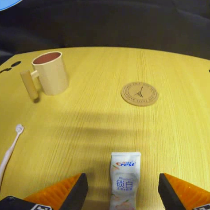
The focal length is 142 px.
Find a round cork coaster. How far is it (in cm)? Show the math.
Pixel: (139, 94)
Endpoints: (120, 94), (158, 94)
Size in pixels = 158 - 120 = 38 px
Real size ~ 9.9 cm
Depth = focal length * real size / size in pixels = 142 * 9.9 / 38 = 37.0 cm
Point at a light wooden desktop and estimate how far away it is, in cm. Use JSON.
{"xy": [193, 138], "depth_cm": 26.7}
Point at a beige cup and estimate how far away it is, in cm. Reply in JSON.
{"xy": [51, 72], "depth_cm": 30.2}
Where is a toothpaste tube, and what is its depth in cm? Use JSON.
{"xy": [123, 193], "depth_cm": 17.6}
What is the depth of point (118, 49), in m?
0.583
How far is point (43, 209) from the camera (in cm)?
6.4
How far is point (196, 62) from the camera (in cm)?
53.6
